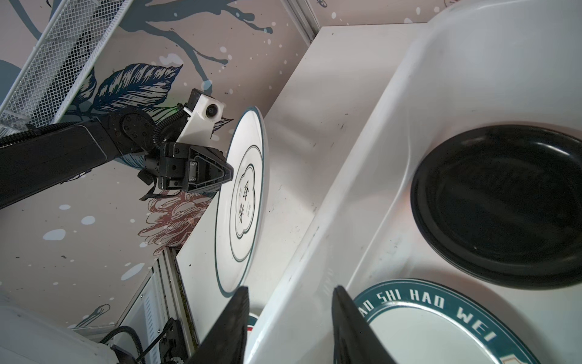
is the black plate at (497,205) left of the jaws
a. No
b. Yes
a
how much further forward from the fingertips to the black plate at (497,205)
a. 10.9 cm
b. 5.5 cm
a
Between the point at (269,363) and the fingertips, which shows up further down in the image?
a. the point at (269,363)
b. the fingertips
a
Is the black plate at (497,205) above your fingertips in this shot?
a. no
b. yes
b
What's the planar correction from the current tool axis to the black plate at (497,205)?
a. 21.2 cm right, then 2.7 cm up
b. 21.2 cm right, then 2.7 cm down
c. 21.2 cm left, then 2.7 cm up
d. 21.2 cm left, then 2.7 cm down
b
